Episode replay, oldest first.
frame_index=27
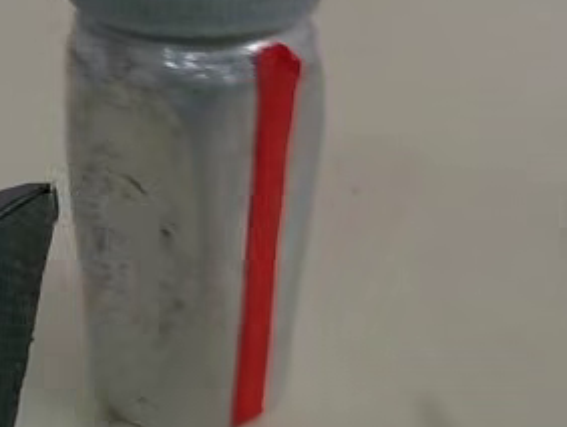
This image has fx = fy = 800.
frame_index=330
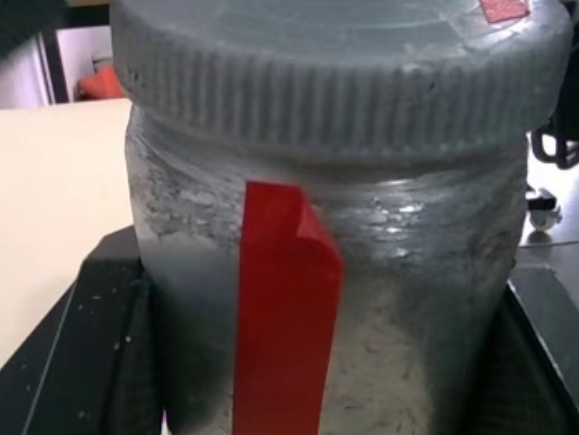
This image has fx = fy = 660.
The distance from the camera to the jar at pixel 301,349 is 6.5 centimetres.
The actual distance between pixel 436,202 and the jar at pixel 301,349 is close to 1.9 centimetres.
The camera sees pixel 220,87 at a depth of 5.7 centimetres.
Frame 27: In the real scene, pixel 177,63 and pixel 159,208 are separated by 3.0 centimetres, point to point.
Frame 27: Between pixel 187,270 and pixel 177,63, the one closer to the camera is pixel 177,63.
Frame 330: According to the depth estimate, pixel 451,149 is 5.8 centimetres from the camera.
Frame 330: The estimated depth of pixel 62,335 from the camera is 6.6 centimetres.
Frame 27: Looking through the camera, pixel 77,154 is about 15.8 centimetres away.
